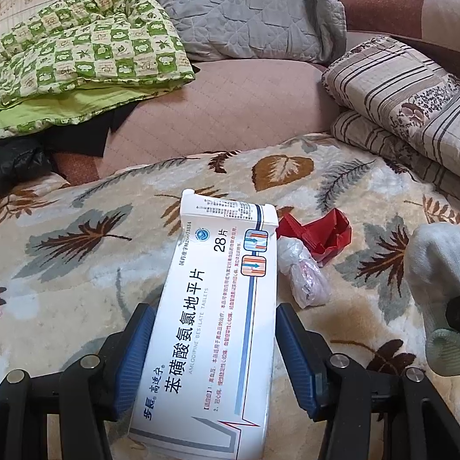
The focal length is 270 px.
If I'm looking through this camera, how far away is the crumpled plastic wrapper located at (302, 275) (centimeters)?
20 centimeters from the camera.
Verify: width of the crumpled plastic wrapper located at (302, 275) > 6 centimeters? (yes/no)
No.
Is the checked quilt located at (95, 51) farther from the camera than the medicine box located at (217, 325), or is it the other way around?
I think the checked quilt.
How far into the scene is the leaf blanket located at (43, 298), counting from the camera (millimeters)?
I'd say 216 millimeters.
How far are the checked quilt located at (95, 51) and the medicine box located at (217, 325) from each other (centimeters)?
roughly 53 centimeters
